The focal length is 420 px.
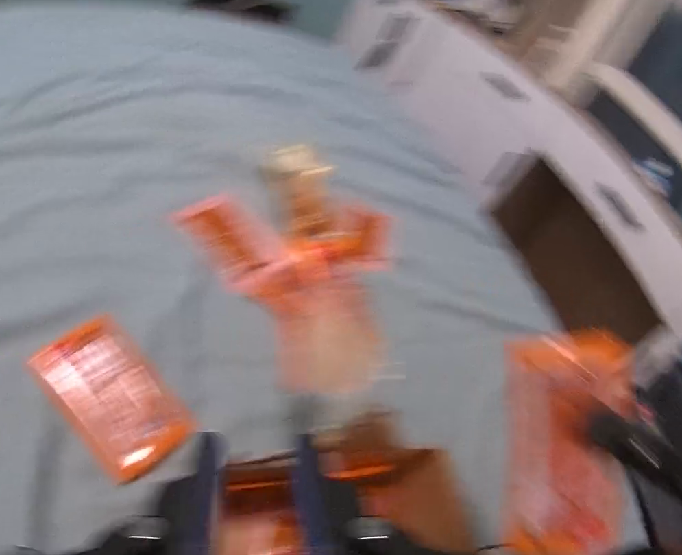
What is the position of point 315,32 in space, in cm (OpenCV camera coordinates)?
(-6.3, -116.3, 177.4)

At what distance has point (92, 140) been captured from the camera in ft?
1.252

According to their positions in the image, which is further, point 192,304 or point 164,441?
point 192,304

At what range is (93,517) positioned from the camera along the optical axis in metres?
0.184

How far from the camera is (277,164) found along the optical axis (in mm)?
492

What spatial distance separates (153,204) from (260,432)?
230 millimetres

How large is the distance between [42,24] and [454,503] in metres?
0.927

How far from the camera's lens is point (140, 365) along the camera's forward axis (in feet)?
0.856

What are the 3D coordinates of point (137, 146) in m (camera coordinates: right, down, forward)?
(-0.211, -0.148, 0.406)

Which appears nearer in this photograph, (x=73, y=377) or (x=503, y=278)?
(x=73, y=377)

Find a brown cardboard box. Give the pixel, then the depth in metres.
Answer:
(415, 466), 0.262 metres

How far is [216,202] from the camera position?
1.318 feet

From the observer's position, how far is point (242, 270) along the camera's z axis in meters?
0.360

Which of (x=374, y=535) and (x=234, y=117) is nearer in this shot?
(x=374, y=535)

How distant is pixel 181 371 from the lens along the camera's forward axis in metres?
0.275

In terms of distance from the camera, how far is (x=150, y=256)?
1.057 feet

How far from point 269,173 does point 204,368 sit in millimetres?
264

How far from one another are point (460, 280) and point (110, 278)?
0.394 m
